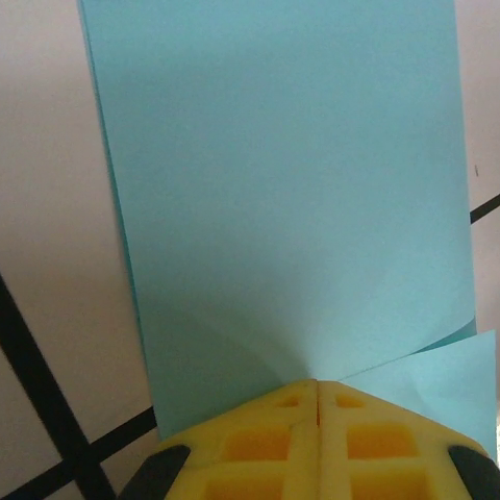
the paper @ (286,208) offset left or right of the jaws: left 5 mm
gripper approach offset of the paper @ (286,208): 13 mm
hand-cam up/down offset from the gripper's centerline to the paper @ (286,208): up 42 mm
